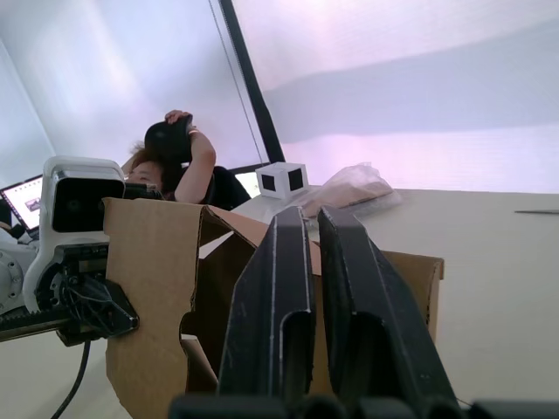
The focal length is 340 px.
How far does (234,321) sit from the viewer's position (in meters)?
0.063

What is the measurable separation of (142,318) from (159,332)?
0.063 ft

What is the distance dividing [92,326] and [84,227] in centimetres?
6.8

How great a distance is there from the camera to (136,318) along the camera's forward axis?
0.530 ft

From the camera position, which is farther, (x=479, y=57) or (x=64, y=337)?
(x=479, y=57)

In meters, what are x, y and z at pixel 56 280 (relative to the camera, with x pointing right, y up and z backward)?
(-0.142, -0.045, -0.217)

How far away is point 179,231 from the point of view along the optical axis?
133 mm

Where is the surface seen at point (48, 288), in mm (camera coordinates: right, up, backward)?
(-148, -50, -219)

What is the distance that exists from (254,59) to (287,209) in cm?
91.9

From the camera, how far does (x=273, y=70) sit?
897 millimetres

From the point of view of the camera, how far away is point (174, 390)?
136mm

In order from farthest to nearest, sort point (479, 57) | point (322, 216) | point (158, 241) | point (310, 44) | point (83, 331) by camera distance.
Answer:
point (310, 44)
point (479, 57)
point (83, 331)
point (158, 241)
point (322, 216)

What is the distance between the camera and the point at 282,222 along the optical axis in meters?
0.082

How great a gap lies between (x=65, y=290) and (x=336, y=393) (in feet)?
0.657

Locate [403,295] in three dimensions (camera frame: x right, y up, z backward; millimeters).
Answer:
(23, -16, -66)

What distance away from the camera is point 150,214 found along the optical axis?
158 mm

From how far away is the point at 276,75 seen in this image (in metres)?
0.897

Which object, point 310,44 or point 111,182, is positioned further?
point 310,44

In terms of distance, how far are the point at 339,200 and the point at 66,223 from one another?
528mm

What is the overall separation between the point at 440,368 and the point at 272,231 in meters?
0.042

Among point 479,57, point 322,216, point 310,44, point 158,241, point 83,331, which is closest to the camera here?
point 322,216

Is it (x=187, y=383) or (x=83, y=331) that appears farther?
(x=83, y=331)

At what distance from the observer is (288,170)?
810 millimetres
